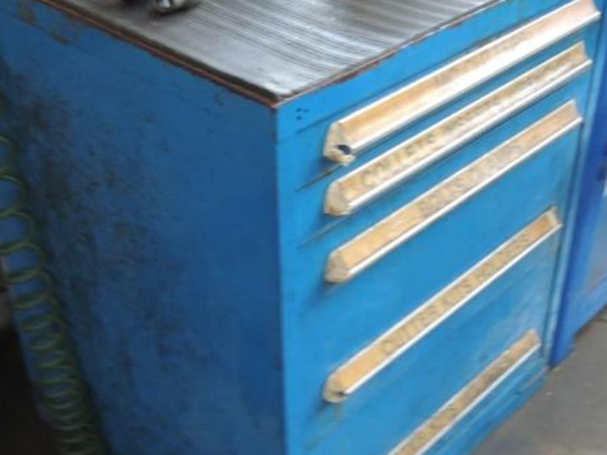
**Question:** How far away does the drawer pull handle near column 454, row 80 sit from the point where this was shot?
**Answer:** about 1.95 metres

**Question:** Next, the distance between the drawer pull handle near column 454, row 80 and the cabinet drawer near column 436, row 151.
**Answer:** about 0.11 metres

